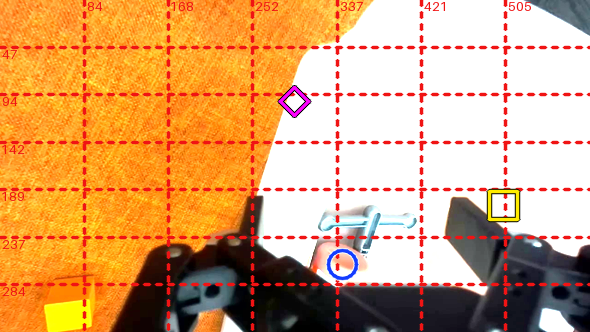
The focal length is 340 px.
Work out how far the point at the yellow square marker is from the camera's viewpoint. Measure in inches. The depth is 12.3 inches.
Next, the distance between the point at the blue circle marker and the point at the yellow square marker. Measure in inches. It comes to 6.4 inches.
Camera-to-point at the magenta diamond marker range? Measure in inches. 10.1 inches or so.
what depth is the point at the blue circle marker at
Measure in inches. Roughly 10.9 inches from the viewpoint.
